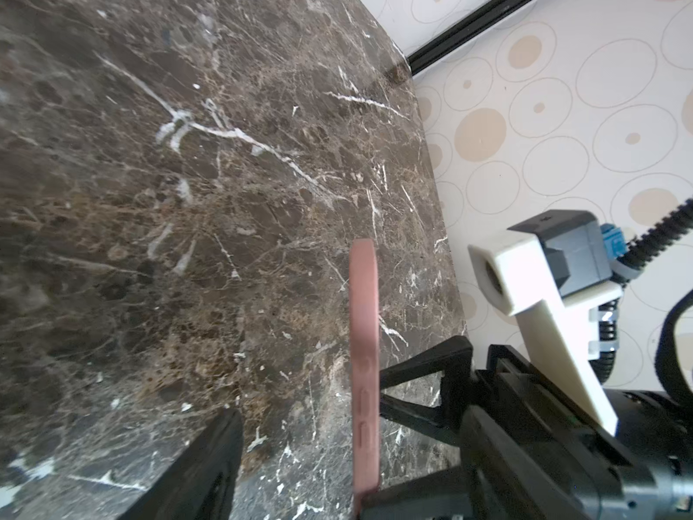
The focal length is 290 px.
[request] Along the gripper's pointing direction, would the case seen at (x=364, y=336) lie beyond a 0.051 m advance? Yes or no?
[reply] no
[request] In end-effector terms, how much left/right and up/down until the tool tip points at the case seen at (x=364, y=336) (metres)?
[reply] right by 0.007 m and up by 0.015 m
